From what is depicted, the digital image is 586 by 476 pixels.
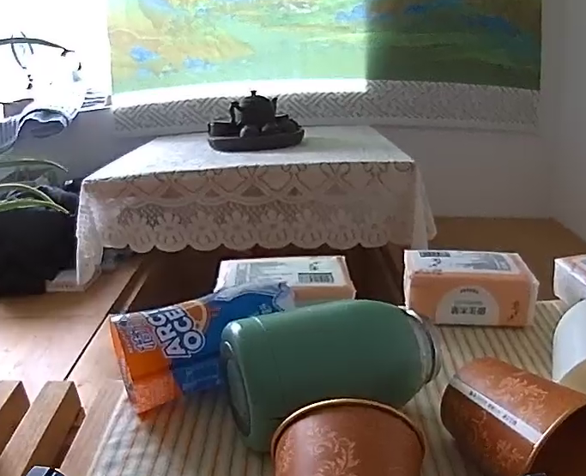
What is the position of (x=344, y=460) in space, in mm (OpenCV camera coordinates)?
(21, 89, 199)

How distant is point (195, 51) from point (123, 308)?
2.934 ft

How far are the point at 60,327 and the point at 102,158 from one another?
2.567 ft

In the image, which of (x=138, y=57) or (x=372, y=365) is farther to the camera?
(x=138, y=57)

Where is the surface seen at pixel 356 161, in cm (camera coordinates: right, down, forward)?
(12.9, -15.7, 107.0)

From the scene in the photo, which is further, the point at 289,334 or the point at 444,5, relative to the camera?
the point at 444,5

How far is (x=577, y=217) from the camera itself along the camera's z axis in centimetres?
162.3

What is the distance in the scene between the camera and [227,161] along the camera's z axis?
113.5 centimetres

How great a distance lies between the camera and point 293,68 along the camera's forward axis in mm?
1665

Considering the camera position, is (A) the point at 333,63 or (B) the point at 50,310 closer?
(B) the point at 50,310

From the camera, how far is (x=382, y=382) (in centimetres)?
28.3

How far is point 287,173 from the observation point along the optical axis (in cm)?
106.9

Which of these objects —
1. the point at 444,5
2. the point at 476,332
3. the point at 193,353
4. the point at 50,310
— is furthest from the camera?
the point at 444,5

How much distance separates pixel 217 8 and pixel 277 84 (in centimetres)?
32.5

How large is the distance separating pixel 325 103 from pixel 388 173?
0.71 m

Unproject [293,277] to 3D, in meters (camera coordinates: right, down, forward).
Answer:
(0.000, 0.032, 0.427)

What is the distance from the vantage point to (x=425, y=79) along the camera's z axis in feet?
5.49

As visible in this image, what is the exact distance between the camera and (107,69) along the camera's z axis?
1.66m

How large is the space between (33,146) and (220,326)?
1670 mm

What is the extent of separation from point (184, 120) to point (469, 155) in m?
0.97

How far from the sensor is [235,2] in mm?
1588

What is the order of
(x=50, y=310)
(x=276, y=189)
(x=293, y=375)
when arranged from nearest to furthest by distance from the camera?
(x=293, y=375)
(x=276, y=189)
(x=50, y=310)

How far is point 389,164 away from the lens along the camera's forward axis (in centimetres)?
106.1
